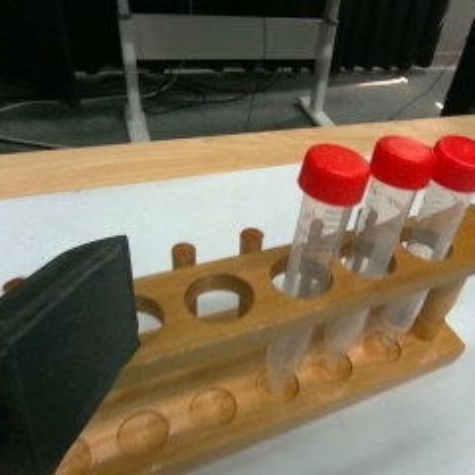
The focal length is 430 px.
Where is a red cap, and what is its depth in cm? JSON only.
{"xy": [333, 175], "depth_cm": 12.5}
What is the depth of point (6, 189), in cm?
33.0
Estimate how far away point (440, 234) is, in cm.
16.5
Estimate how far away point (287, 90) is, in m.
2.07
